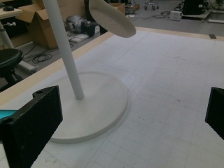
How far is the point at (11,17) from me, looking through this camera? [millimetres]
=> The camera is 2210 mm from the point at (11,17).
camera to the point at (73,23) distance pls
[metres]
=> The point at (73,23) sits about 2.731 m away.
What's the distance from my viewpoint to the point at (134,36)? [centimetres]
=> Approximately 63.7 cm.
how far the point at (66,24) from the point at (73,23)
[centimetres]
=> I get 14.9 cm.
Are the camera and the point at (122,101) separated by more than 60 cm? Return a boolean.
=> False
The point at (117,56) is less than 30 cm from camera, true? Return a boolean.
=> False
